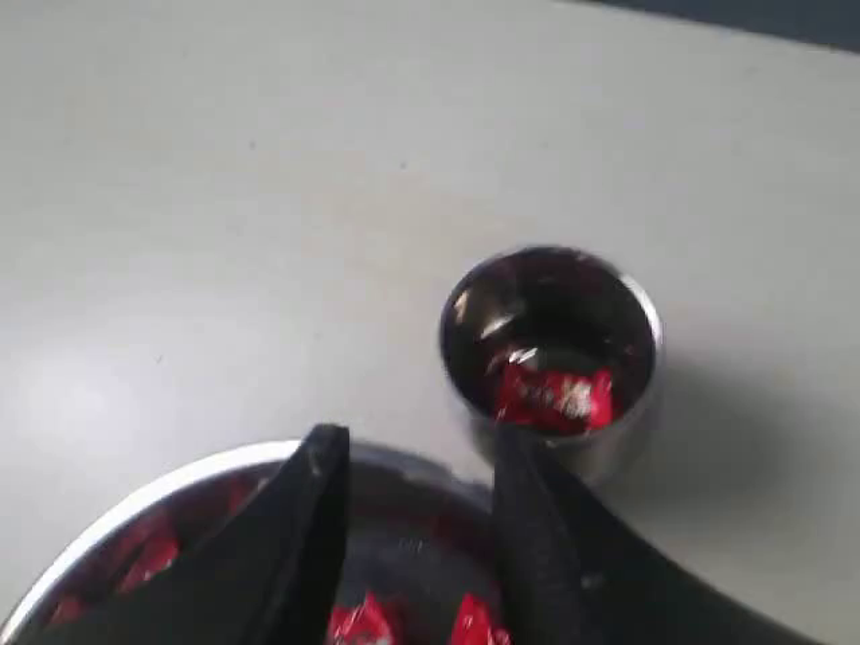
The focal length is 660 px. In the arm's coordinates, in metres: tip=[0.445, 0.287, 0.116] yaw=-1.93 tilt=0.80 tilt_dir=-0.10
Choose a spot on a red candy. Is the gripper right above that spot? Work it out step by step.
Red candy: pixel (554, 398)
Spot straight below the gripper: (510, 530)
Gap right in the picture: about 0.020 m
Gap up in the picture: about 0.041 m
Picture right, in the arm's axes = (cos(yaw), sin(yaw)) = (cos(-1.93), sin(-1.93)) = (-0.352, -0.936)
Picture up, in the arm's axes = (-sin(yaw), cos(yaw)) = (0.936, -0.352)
Move = gap right * picture right + gap up * picture up = 0.020 * (-0.352, -0.936) + 0.041 * (0.936, -0.352) = (0.031, -0.033) m
Target = tip + move = (0.445, 0.287) + (0.031, -0.033) = (0.476, 0.254) m
Length of the move = sqrt(0.031^2 + (-0.033)^2) = 0.045 m
Lined up (within 0.02 m)? 0.045 >= 0.02, so no
